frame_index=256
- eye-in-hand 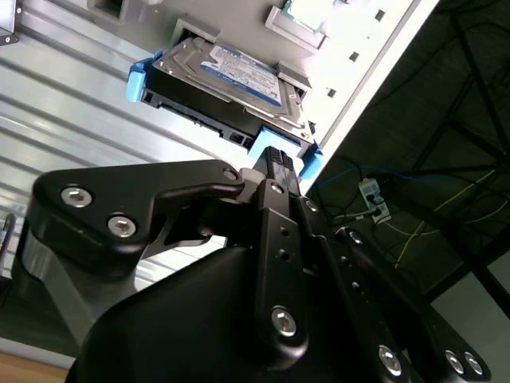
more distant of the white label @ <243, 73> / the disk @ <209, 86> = the white label
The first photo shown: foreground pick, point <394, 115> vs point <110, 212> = point <110, 212>
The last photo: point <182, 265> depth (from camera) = 46.1 cm
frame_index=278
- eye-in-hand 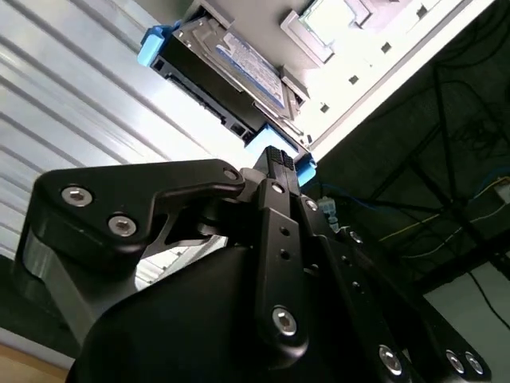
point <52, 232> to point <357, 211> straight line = 138.8 cm
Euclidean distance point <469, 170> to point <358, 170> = 44.9 cm
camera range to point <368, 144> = 122.9 cm
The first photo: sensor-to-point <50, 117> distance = 34.3 cm
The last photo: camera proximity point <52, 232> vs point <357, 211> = point <52, 232>
